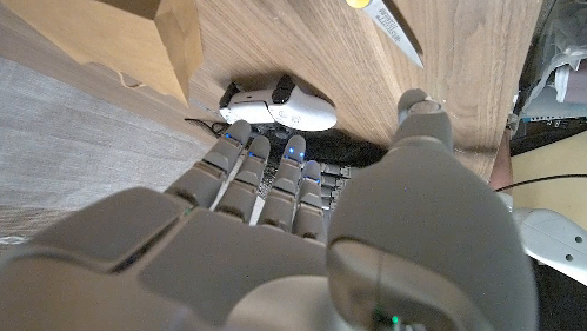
Point <257, 35> and point <17, 219> differ in depth, and the closer of them is point <257, 35>.
Point <507, 35> and point <24, 180> differ in depth, and the closer of them is point <507, 35>.
Point <146, 44> and point <212, 52> differ in depth, and the closer of them is point <146, 44>.
The photo places point <273, 26> at a depth of 0.242 m.
